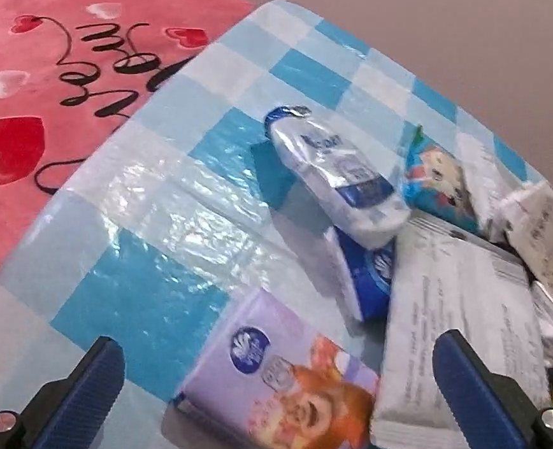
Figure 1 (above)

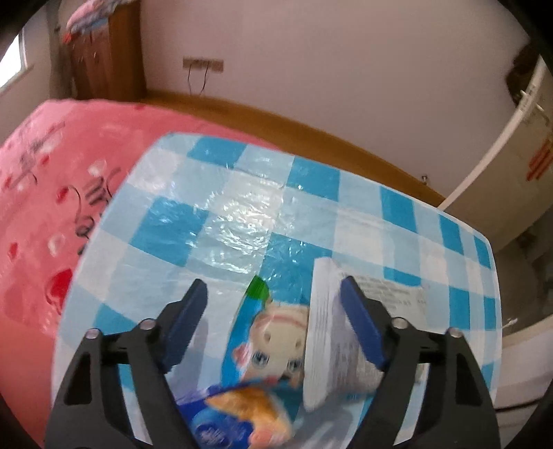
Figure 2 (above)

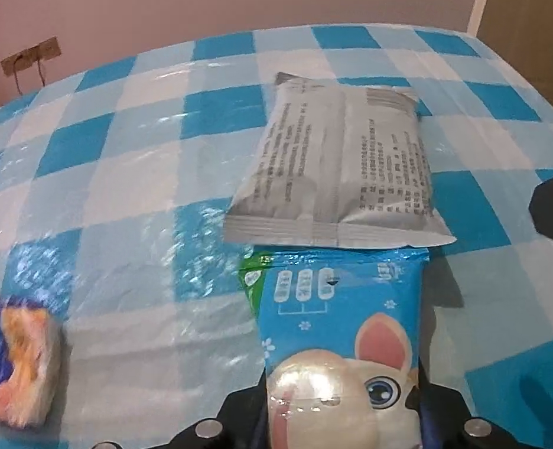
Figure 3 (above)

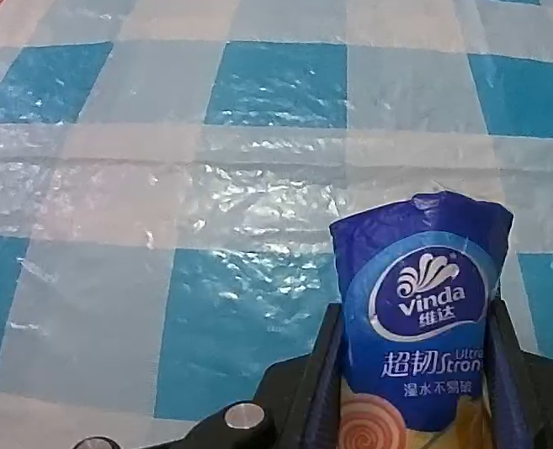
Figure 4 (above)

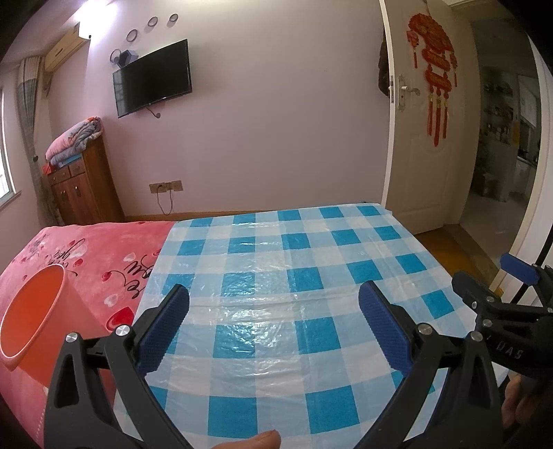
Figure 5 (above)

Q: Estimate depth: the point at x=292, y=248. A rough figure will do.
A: about 0.43 meters
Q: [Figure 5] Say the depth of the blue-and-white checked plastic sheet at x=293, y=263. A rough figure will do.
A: about 0.39 meters
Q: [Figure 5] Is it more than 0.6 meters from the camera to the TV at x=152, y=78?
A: yes
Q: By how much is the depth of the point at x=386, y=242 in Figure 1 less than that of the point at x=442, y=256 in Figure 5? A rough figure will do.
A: 0.96 meters
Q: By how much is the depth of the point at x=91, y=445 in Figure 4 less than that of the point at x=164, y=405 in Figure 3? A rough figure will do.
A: 0.05 meters
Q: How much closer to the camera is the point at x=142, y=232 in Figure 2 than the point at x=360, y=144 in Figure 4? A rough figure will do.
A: 0.03 meters
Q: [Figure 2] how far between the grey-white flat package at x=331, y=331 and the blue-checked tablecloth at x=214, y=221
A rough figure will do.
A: about 0.13 meters
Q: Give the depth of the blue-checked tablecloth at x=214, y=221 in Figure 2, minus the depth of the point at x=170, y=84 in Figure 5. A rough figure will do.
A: -0.93 meters
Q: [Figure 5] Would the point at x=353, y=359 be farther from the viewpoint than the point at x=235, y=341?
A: no
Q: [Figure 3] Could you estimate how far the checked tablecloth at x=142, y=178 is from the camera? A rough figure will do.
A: about 0.20 meters
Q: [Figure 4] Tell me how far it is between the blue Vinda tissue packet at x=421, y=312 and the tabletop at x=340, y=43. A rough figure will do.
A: about 0.16 meters
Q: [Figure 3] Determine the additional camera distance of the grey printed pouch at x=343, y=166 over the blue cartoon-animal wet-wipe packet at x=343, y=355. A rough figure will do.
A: about 0.07 meters
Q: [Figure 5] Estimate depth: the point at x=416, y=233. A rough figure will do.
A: about 1.36 meters
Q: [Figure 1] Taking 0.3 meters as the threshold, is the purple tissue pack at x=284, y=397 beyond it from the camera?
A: no
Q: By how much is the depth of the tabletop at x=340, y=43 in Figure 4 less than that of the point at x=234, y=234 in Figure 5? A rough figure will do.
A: 0.25 meters
